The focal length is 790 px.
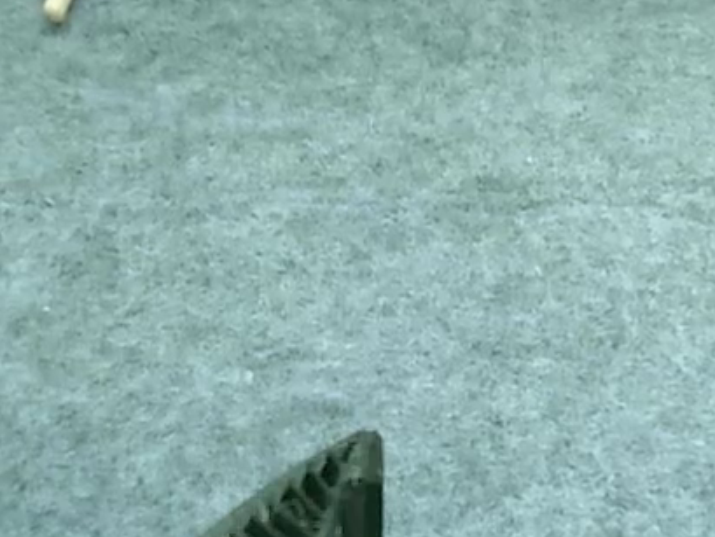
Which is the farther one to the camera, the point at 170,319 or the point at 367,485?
the point at 170,319

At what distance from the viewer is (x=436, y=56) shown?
23.8cm

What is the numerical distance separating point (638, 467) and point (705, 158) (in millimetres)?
94

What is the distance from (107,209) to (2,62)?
0.190ft

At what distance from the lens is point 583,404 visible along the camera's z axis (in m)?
0.19

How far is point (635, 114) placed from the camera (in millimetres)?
230

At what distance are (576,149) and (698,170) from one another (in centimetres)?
3.5

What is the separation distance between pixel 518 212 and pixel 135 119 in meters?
0.11

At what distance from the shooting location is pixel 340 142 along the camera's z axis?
0.730ft

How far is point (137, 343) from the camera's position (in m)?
0.19

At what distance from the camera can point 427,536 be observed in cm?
17.3

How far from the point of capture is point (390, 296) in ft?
0.66

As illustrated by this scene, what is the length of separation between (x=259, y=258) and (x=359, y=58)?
0.07m

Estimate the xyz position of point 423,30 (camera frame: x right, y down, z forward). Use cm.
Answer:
(2.0, -7.2, 24.3)

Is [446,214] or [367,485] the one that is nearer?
[367,485]

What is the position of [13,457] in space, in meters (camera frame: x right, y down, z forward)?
(-0.076, 0.042, 0.181)

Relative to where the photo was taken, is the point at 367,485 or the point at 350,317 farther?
the point at 350,317

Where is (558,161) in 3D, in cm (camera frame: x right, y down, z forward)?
(5.7, -3.0, 22.3)

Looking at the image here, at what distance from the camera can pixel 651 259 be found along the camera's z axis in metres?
0.21

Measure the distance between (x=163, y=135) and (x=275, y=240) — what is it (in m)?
0.04

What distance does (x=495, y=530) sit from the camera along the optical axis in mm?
174
